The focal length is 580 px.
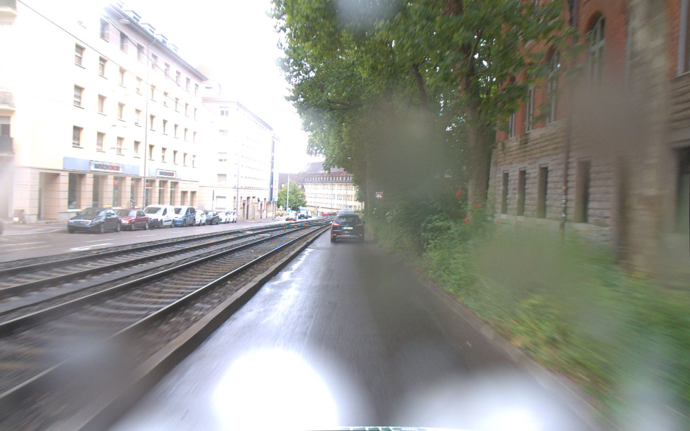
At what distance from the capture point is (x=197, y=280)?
45.0ft

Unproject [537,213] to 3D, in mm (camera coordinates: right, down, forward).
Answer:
(7342, 48, 22803)

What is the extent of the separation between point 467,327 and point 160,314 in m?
4.38

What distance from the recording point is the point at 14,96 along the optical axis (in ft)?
116

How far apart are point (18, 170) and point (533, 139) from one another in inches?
1192

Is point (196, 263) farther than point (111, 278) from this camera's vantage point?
Yes

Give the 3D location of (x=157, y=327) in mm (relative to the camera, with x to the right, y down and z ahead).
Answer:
(-2631, 1501, 7918)

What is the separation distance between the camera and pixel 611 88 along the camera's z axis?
16.8m

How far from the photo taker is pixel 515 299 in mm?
6734

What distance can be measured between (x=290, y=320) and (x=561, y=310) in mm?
3940

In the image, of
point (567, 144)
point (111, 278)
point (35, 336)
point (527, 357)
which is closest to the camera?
point (527, 357)

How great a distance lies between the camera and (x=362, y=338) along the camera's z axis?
7204 millimetres

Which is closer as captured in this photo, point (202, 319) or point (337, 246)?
point (202, 319)

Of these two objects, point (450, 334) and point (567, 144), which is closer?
point (450, 334)

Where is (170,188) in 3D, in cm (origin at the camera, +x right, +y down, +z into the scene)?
(-1934, -246, 6231)

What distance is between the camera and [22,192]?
117 feet

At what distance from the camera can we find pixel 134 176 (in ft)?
170

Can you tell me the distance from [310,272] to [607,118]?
9.49m

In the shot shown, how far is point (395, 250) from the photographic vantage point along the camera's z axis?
21.9 m

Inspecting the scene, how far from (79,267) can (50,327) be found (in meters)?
8.39

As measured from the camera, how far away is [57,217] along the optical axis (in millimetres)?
39341

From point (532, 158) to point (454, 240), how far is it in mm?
12192

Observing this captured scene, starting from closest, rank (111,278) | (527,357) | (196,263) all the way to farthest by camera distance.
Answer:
(527,357), (111,278), (196,263)
